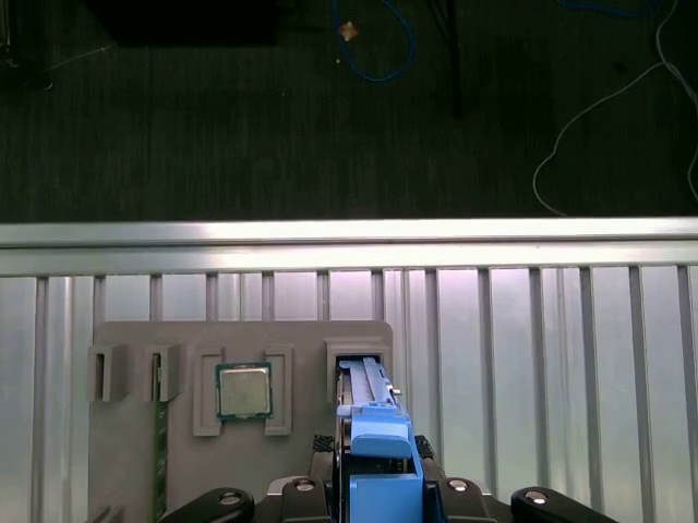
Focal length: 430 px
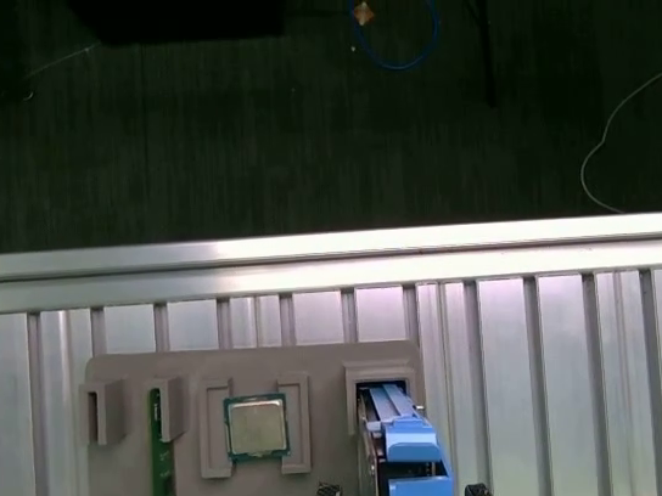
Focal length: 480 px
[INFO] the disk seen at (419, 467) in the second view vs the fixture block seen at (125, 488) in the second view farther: the fixture block
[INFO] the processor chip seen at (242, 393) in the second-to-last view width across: 36mm
